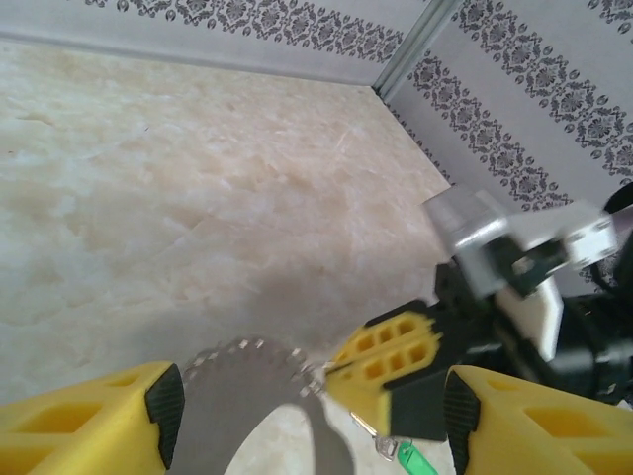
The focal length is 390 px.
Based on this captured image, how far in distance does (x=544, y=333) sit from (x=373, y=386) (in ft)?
0.27

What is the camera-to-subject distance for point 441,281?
234mm

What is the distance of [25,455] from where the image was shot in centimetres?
6.0

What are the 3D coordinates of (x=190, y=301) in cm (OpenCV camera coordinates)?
(-10.1, 5.1, 32.7)

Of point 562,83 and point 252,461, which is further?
point 562,83

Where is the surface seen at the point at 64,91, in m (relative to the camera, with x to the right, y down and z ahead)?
(-0.252, -0.153, 0.395)

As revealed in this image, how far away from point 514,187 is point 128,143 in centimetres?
64.0

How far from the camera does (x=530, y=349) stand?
0.18 m

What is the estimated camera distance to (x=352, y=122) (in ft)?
2.17

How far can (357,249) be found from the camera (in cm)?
47.0

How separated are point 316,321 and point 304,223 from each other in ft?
0.41

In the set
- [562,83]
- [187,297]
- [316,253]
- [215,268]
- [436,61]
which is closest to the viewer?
[187,297]

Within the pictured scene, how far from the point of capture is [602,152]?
600mm

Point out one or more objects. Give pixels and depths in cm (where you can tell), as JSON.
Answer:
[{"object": "key", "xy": [415, 458], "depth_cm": 33.3}, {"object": "keyring", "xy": [387, 447]}]

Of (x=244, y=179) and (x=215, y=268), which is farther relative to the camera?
(x=244, y=179)

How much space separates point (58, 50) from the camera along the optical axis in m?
0.42

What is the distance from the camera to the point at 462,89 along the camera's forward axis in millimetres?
743

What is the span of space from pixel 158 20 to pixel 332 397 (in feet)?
1.68
